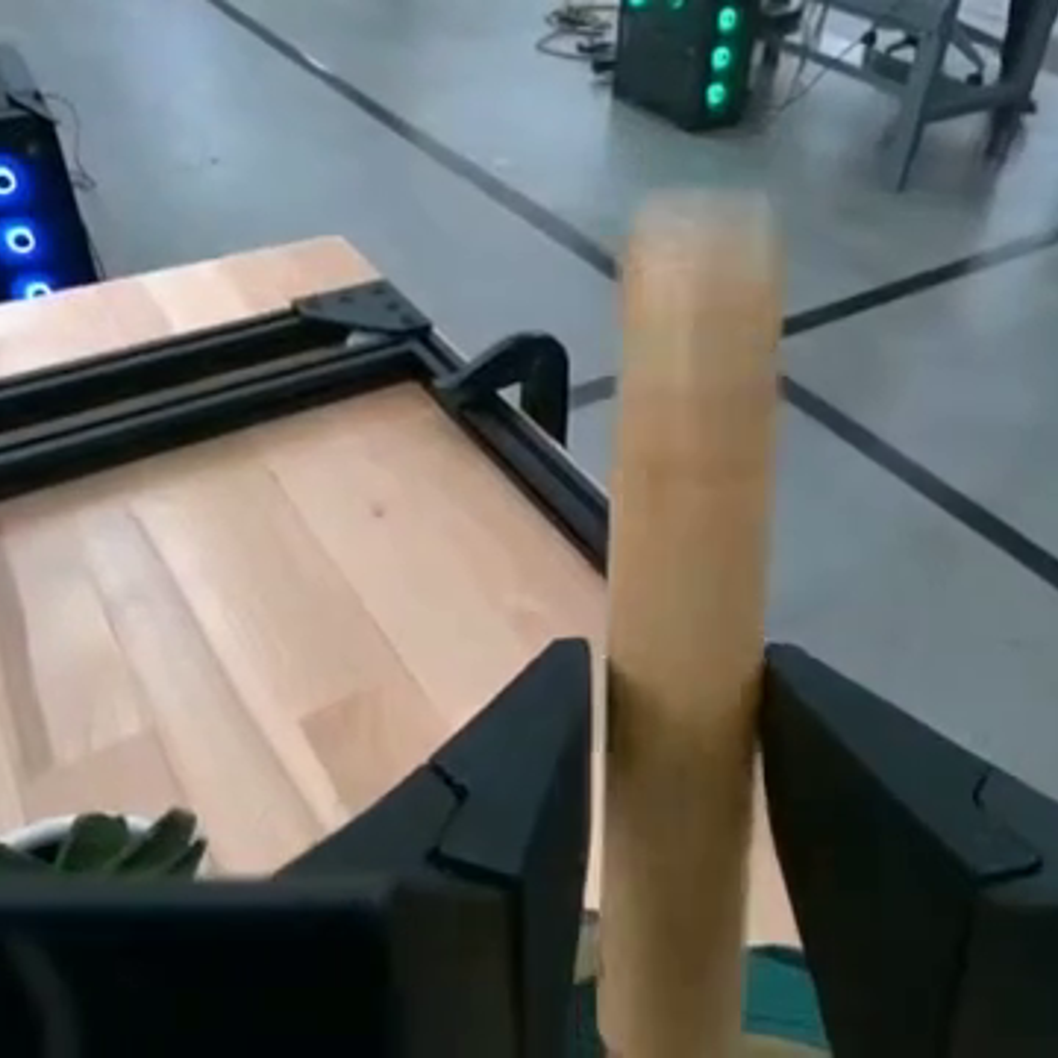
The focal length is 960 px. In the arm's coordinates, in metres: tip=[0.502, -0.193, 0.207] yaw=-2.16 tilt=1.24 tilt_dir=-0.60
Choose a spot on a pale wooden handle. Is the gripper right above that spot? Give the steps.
Pale wooden handle: pixel (689, 559)
Where the gripper would land: (687, 687)
Error right in the picture ≈ -0.003 m
Error up in the picture ≈ 0.001 m
Picture right, in the arm's axes = (cos(yaw), sin(yaw)) = (cos(-2.16), sin(-2.16)) = (-0.556, -0.831)
Picture up, in the arm's axes = (-sin(yaw), cos(yaw)) = (0.831, -0.556)
Move = error right · picture right + error up · picture up = -0.003 · (-0.556, -0.831) + 0.001 · (0.831, -0.556) = (0.002, 0.002) m
New position = tip + move = (0.502, -0.193) + (0.002, 0.002) = (0.504, -0.191) m
Distance to move = √(0.002² + 0.002²) = 0.003 m
Lined up (within 0.02 m)? 0.003 < 0.02, so yes
